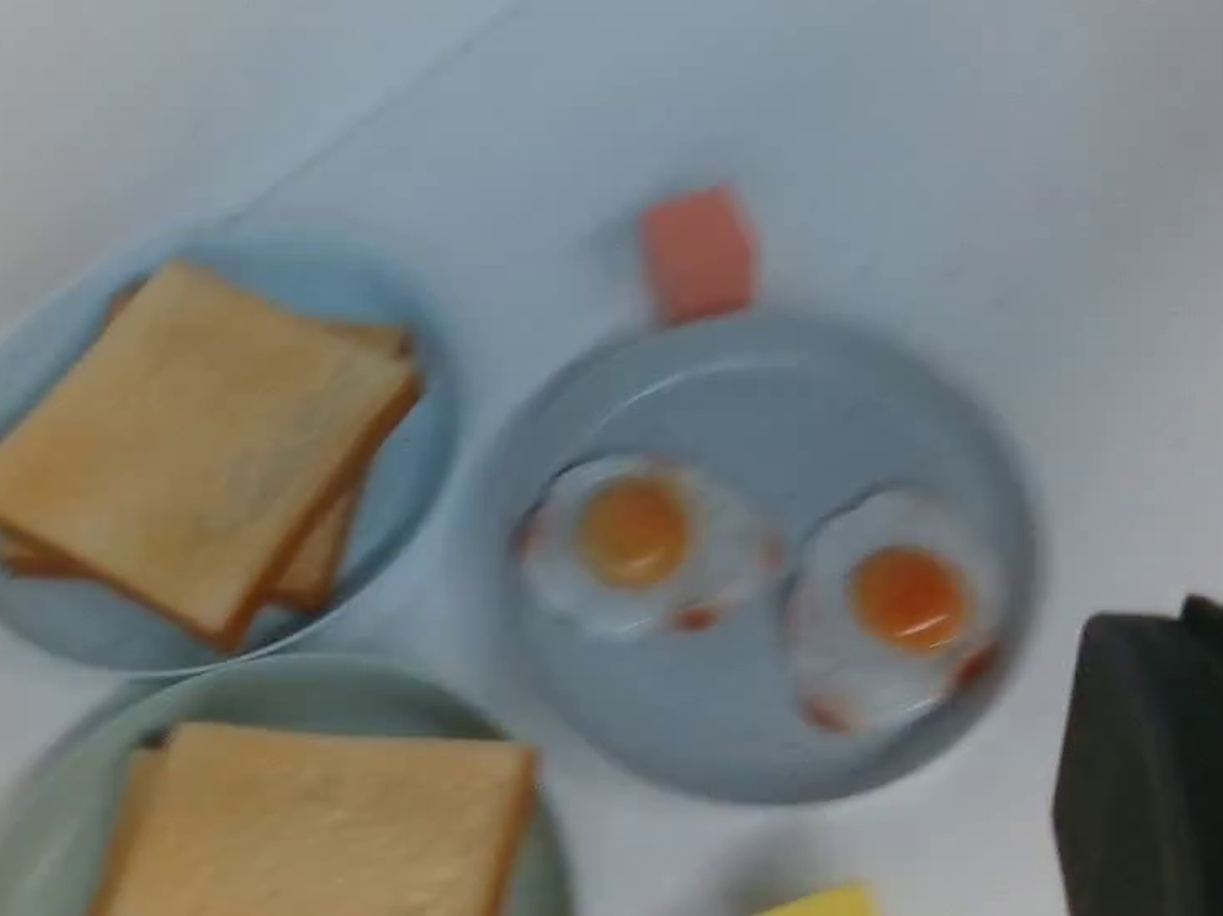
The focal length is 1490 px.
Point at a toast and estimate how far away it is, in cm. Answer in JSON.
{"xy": [206, 433], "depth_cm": 52.6}
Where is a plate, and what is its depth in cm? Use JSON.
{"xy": [315, 693], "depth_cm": 49.5}
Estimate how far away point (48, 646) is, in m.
0.512
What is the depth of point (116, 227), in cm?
59.1
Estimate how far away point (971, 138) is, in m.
0.643
